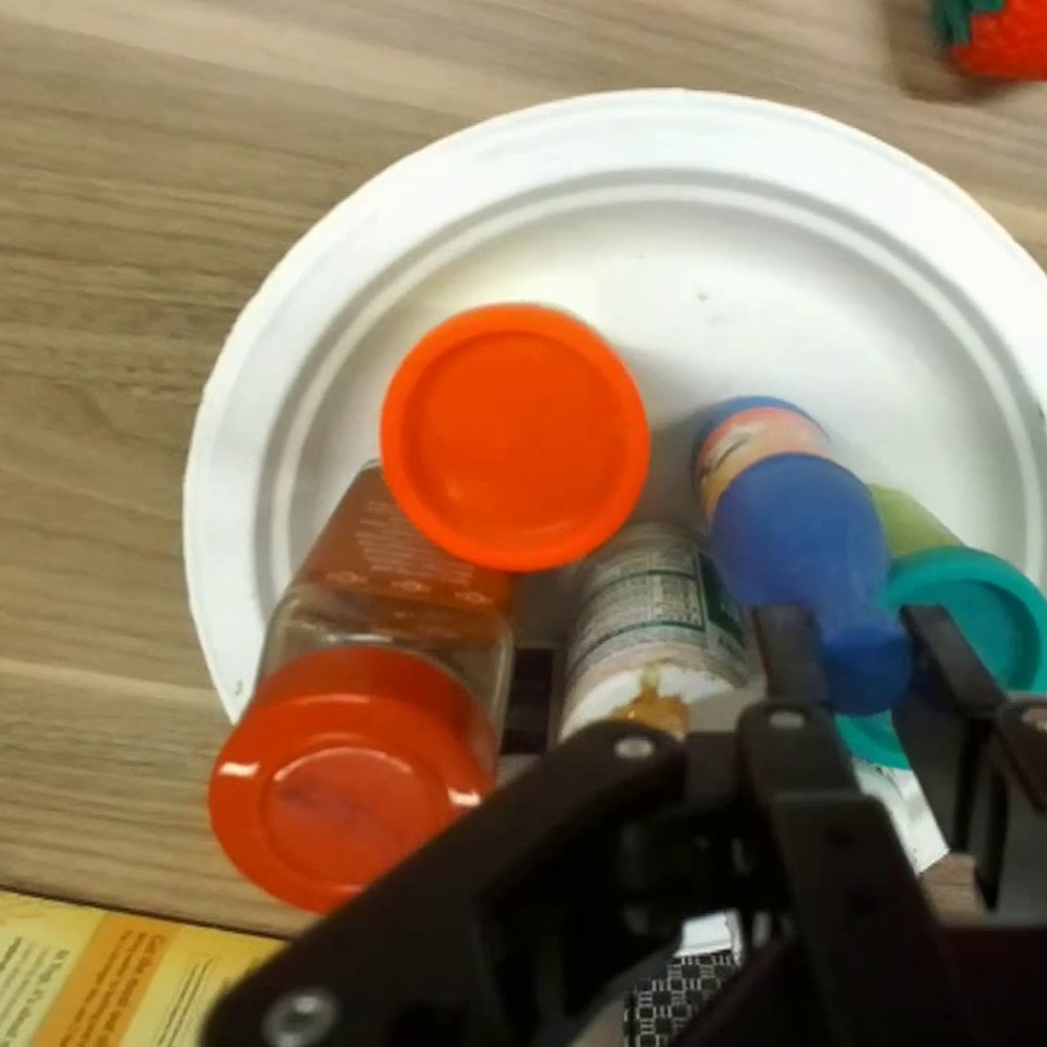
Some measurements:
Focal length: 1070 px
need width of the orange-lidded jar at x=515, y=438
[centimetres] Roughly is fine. 5 centimetres
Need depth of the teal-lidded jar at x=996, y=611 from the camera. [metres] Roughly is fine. 0.20 metres
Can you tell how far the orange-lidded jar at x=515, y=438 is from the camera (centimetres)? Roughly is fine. 20 centimetres
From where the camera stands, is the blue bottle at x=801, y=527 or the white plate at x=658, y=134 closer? the blue bottle
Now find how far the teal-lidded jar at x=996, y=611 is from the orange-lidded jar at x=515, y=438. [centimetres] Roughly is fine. 10 centimetres
